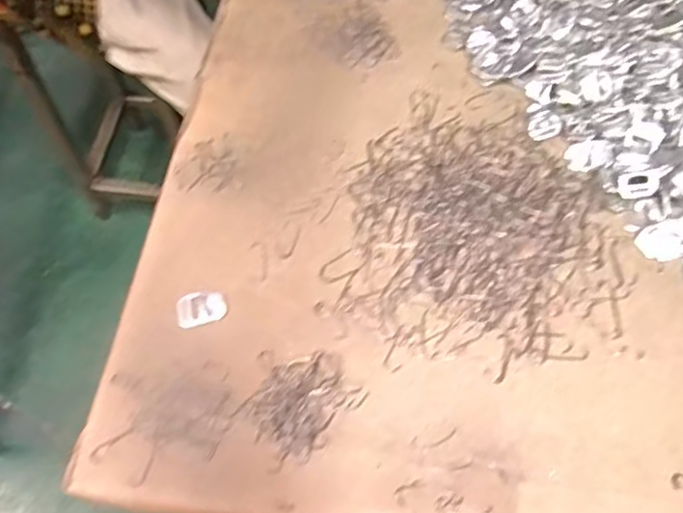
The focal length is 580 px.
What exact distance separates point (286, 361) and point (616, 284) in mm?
293

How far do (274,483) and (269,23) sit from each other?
48.8 cm

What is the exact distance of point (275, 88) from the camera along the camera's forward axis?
61.4cm

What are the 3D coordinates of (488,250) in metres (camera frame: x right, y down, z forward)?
(0.131, -0.006, 0.522)

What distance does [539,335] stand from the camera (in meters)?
0.488

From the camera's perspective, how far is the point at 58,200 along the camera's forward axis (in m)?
1.443

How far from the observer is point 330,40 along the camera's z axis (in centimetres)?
64.4

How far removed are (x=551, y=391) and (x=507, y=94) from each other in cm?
30.8

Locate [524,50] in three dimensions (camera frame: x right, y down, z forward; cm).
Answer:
(19.1, -21.5, 61.1)

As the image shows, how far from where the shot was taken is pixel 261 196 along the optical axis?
555 millimetres

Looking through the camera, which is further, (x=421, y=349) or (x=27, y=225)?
(x=27, y=225)

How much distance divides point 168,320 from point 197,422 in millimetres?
91

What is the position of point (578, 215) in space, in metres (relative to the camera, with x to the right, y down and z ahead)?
(0.218, -0.038, 0.539)

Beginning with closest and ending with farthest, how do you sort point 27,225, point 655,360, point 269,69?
point 655,360 < point 269,69 < point 27,225

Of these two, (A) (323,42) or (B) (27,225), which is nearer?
(A) (323,42)

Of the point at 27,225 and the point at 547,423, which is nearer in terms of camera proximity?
the point at 547,423

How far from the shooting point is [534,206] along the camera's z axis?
1.781 feet

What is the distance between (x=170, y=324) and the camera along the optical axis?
0.491 m

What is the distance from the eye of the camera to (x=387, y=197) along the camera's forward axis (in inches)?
21.63

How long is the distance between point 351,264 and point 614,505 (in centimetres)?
27.4

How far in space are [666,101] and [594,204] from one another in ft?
0.380

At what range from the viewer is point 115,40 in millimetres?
827

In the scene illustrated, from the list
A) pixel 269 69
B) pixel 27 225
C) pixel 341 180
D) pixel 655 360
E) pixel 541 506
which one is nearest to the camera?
pixel 541 506
